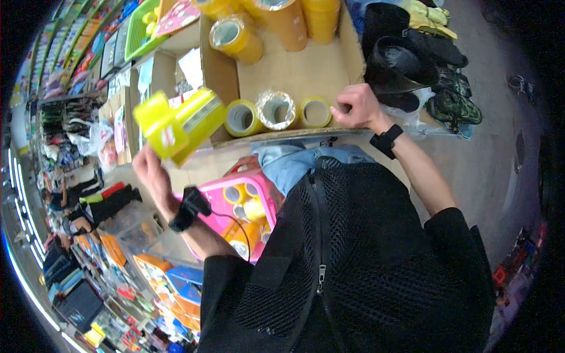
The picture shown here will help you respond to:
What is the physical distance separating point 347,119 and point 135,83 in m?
0.897

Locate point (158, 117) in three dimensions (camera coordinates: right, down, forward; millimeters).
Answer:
(-152, -76, 193)

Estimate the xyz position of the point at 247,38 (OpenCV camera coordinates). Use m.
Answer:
(-0.091, -0.452, 0.469)

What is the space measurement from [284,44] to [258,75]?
0.144 m

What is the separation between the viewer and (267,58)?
514 mm

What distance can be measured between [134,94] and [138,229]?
1695 millimetres

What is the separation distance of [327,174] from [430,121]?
1.547 ft

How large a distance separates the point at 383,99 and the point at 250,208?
0.676 m

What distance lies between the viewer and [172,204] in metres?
0.270

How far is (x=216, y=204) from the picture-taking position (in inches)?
40.39

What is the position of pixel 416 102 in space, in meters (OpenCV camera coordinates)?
(0.449, -0.234, 0.412)

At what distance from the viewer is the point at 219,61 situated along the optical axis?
447mm

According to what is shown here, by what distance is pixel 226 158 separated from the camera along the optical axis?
1407 millimetres

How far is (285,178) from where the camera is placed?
0.568 meters

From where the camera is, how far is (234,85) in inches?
20.73

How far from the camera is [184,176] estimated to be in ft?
5.309

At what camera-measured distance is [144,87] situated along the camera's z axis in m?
0.585
